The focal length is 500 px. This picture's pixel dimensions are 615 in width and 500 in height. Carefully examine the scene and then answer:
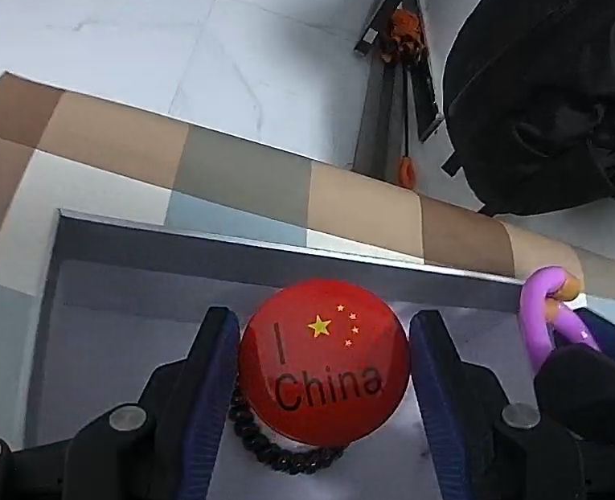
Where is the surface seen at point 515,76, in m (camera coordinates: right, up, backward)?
(0.205, 0.167, -0.434)

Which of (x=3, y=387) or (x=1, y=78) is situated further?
(x=1, y=78)

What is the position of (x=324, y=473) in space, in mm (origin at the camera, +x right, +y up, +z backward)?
(6, -83, -170)

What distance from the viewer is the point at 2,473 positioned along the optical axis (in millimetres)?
63

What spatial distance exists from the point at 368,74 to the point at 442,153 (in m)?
0.289

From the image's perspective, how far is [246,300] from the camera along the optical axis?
0.163m

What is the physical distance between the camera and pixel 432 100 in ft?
3.115

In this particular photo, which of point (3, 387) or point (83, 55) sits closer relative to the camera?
point (3, 387)

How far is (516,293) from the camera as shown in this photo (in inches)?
7.02

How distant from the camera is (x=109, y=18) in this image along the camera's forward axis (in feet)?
2.642

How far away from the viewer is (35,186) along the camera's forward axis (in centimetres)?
17.8

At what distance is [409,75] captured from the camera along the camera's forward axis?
1.021m

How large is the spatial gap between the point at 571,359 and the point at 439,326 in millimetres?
32

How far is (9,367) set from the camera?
0.143m

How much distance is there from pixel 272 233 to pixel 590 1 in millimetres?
367

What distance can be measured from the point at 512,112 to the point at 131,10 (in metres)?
0.750

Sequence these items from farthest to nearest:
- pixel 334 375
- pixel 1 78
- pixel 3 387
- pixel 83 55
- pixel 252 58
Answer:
pixel 252 58 > pixel 83 55 > pixel 1 78 > pixel 3 387 > pixel 334 375
